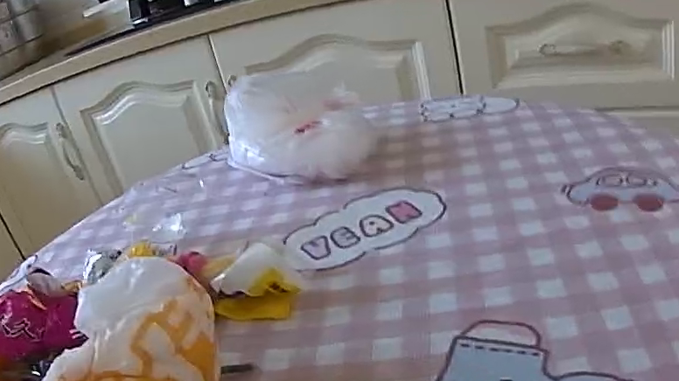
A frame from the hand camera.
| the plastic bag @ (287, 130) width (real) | 96mm |
